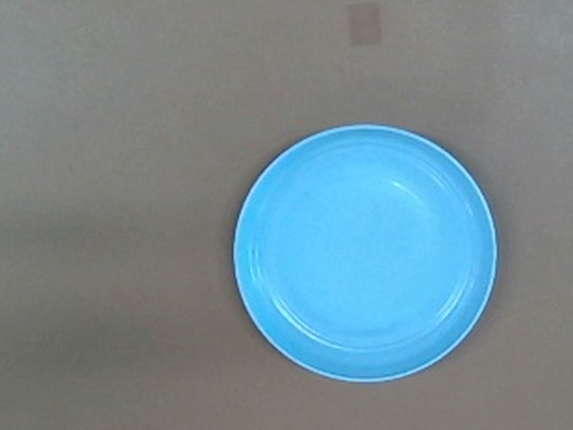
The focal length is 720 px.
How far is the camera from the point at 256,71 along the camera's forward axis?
0.551 m

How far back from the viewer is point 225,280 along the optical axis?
0.573m

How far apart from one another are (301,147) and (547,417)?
29.7cm

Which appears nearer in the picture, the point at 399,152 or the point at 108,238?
the point at 399,152

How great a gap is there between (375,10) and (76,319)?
33.7cm

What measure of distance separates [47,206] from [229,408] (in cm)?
21.6

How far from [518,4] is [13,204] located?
1.367 feet

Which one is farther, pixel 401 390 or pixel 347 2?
pixel 401 390

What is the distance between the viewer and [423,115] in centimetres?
54.4

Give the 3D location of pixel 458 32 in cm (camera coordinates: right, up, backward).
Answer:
(12.9, 13.6, -53.3)

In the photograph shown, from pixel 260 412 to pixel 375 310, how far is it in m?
0.128

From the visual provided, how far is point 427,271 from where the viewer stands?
1.814 feet

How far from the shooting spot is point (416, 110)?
54.4 centimetres

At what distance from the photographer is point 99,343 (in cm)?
58.9

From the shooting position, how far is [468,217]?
21.27 inches

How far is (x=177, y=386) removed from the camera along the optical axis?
1.928 feet

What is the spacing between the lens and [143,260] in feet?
1.894

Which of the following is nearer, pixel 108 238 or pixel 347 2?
pixel 347 2

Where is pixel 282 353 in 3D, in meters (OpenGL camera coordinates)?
(-0.002, -0.107, -0.553)

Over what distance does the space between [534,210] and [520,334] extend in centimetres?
10.0

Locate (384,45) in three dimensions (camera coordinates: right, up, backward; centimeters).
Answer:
(7.4, 12.7, -54.0)
